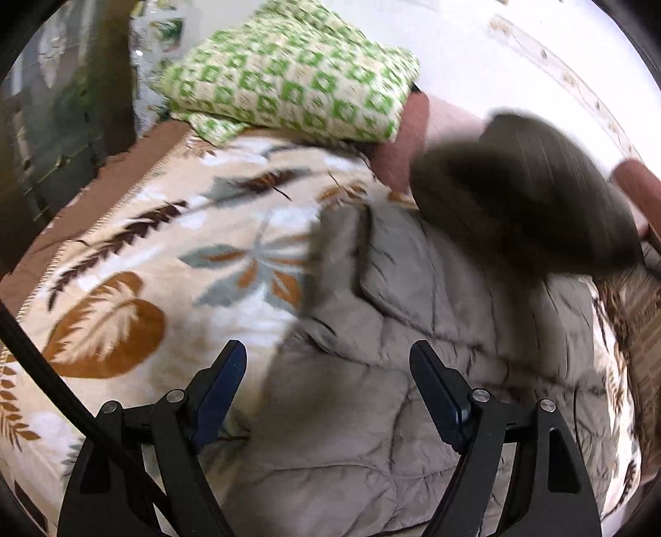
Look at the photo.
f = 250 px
**Question:** What's farther from the viewpoint: pixel 455,345 or pixel 135,217? Answer in a sentence.
**Answer:** Of the two, pixel 455,345 and pixel 135,217, the farther is pixel 135,217.

**Question:** If you measured from the camera, would pixel 149,137 or pixel 261,469 be closer? Answer in a sentence.
**Answer:** The nearer to the camera, of pixel 149,137 and pixel 261,469, is pixel 261,469.

**Question:** Depth estimate for pixel 160,126, please. A rough figure will do. Answer in a sentence.
**Answer:** As far as I can tell, pixel 160,126 is 0.40 m from the camera.

